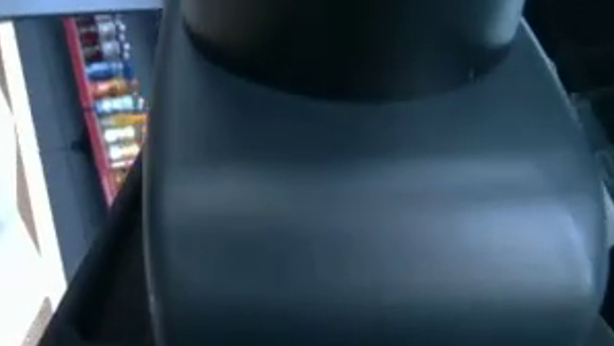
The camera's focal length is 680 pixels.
1. How far into the scene is point (x=493, y=93), counting from the camera?
A. 1.3 in B. 2.4 in
B.
2. point (x=235, y=48) vs point (x=99, y=120), which is further away
A. point (x=99, y=120) B. point (x=235, y=48)
A.
3. depth check: point (x=122, y=124) vs point (x=7, y=252), which is farther
A. point (x=122, y=124) B. point (x=7, y=252)
A.
4. Tell me the distance between the camera and point (x=501, y=81).
A. 2.5 in B. 1.2 in
A.
5. How far is point (x=235, y=48) to point (x=99, y=120)?
A. 65.4 in B. 94.5 in
B.
6. depth of point (x=476, y=202)
A. 2.3 in B. 1.4 in
A.
7. Can you estimate how far point (x=7, y=252) is from point (x=493, y=93)?
A. 45.8 in B. 25.1 in
B.
